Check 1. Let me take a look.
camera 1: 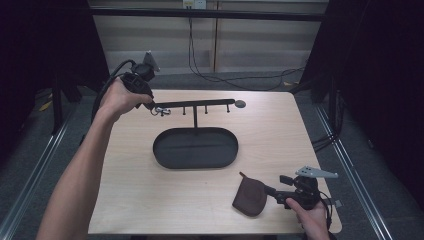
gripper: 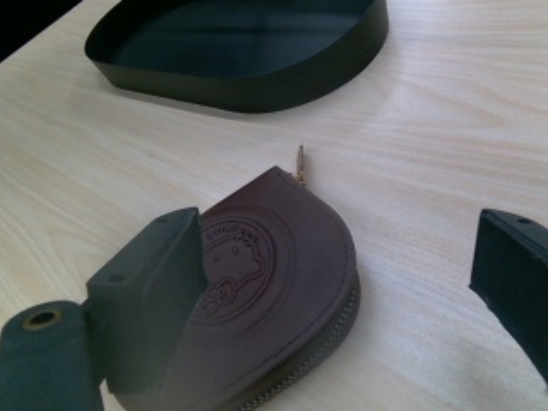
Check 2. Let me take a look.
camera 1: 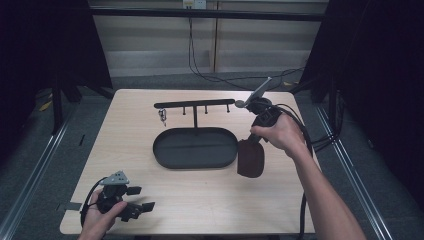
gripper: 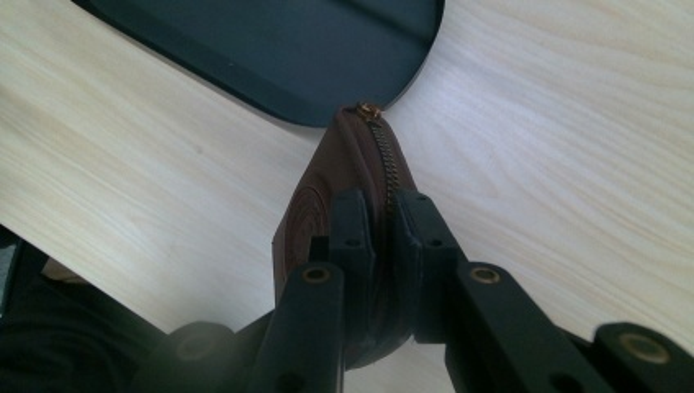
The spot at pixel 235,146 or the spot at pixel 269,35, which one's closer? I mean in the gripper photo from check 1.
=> spot at pixel 235,146
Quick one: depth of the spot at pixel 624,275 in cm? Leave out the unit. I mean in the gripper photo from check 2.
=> 25.1
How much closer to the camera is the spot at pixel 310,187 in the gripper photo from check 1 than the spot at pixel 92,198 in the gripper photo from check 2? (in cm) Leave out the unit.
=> 8.7
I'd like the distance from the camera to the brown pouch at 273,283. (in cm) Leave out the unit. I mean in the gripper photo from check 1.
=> 14.6
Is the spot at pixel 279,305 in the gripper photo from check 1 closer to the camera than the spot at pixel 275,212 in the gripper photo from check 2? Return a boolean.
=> true
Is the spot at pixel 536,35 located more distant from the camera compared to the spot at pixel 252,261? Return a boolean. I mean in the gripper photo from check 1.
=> true
